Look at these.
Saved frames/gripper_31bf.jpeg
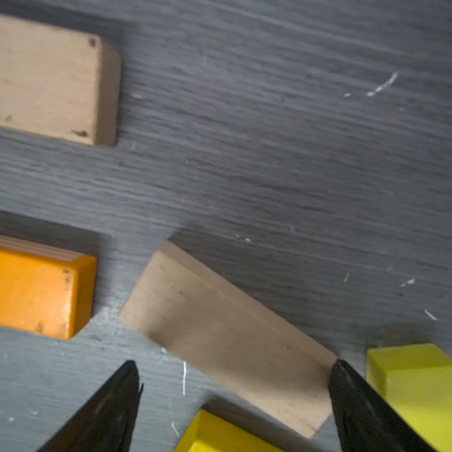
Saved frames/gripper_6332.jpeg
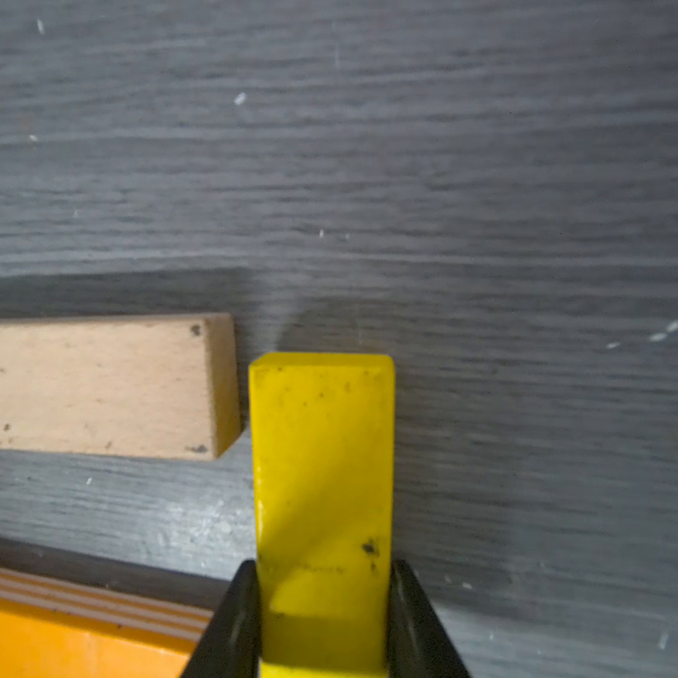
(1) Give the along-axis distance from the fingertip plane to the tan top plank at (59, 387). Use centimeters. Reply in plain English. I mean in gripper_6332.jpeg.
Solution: Around 1.6 cm forward.
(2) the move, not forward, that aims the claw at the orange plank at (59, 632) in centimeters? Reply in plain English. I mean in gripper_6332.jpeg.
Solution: Just 7.5 cm to the left and 2.3 cm down.
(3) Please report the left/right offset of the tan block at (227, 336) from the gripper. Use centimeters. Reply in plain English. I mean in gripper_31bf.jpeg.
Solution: Looks like 0.6 cm to the left.
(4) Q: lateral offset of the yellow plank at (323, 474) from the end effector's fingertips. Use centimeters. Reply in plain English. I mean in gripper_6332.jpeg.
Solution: Estimate: 0.2 cm to the left.
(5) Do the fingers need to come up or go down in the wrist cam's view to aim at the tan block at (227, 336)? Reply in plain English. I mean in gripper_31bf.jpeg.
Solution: Move up in the image.
